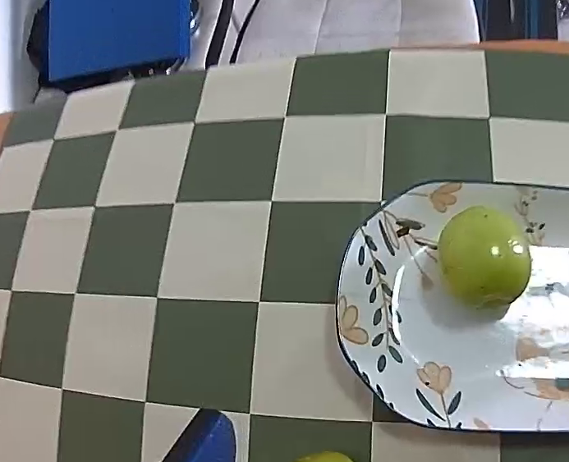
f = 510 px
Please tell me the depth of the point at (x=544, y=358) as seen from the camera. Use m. 0.269 m
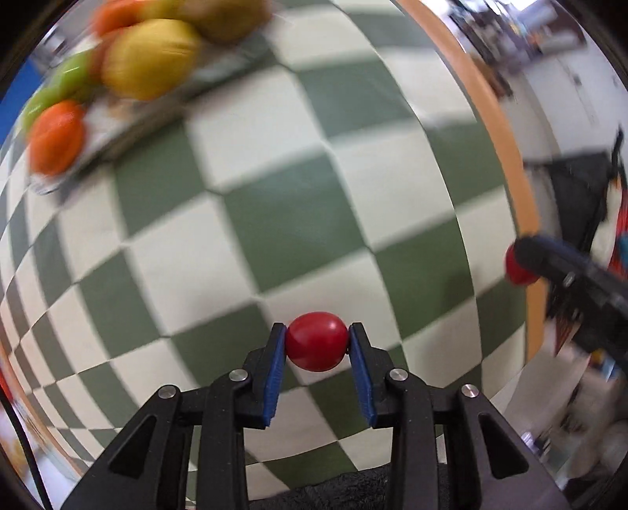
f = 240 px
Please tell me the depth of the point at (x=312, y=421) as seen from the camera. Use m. 0.170 m
